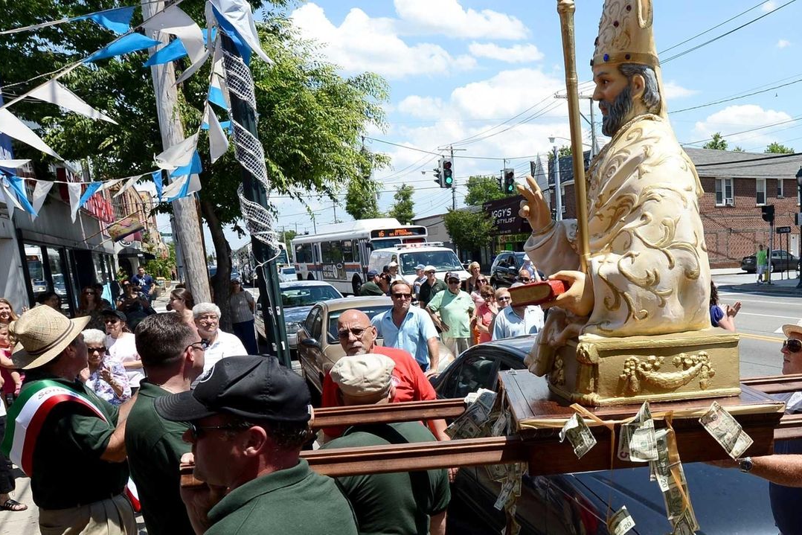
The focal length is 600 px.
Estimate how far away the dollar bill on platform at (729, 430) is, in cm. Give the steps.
Edge pixels: (707, 409), (745, 451)
Physical size ≈ 15.2 cm
Size in pixels = √((745 − 707)² + (451 − 409)²) = 57 px
Depth = focal length × physical size ÷ size in pixels = 600 × 15.2 ÷ 57 = 160.0 cm
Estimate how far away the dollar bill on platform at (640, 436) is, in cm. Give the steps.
Edge pixels: (645, 402), (645, 462)
Physical size ≈ 16.5 cm
Size in pixels = 462 − 402 = 60 px
Depth = focal length × physical size ÷ size in pixels = 600 × 16.5 ÷ 60 = 165.0 cm
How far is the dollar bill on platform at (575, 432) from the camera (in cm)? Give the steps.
Edge pixels: (565, 423), (591, 449)
Physical size ≈ 9.9 cm
Size in pixels = √((591 − 565)² + (449 − 423)²) = 37 px
Depth = focal length × physical size ÷ size in pixels = 600 × 9.9 ÷ 37 = 160.5 cm
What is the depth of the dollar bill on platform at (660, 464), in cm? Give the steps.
Edge pixels: (660, 429), (662, 492)
Physical size ≈ 17.2 cm
Size in pixels = √((662 − 660)² + (492 − 429)²) = 63 px
Depth = focal length × physical size ÷ size in pixels = 600 × 17.2 ÷ 63 = 163.8 cm
